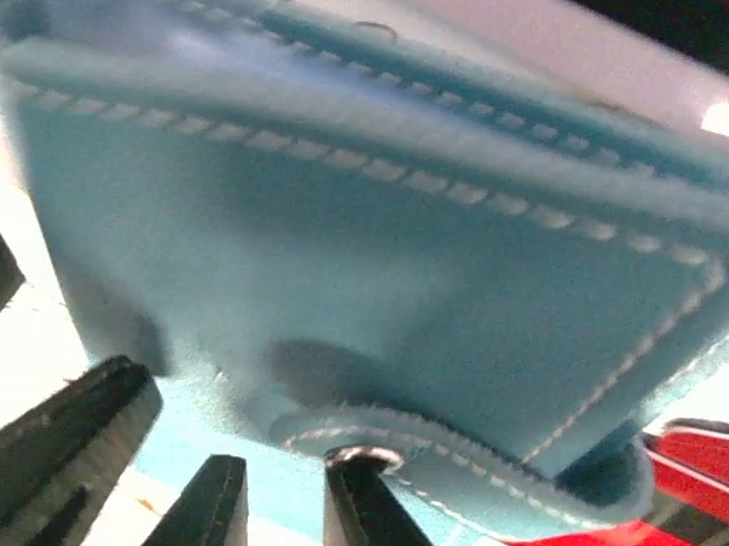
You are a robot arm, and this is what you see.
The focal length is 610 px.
Query: image from the wrist: is it up or down to get on the card holder at (419, 262)
Reply in plain English.
Result: Going by the hand-eye camera, the hand must shift toward the card holder at (419, 262) up.
Query: Sideways distance, fingertips to the card holder at (419, 262)? In inches, please. Reply in plain English.
Result: The arm's lateral step to align the jaws with the card holder at (419, 262) is 0.5 inches right.
